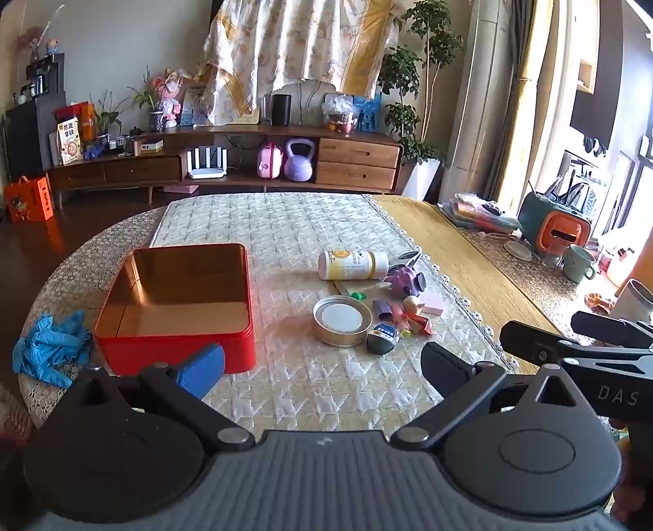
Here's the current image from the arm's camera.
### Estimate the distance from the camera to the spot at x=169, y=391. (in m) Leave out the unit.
0.07

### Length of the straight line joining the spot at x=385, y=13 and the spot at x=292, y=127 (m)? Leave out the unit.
1.03

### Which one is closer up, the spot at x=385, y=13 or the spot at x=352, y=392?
spot at x=352, y=392

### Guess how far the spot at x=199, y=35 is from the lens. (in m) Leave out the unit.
1.40

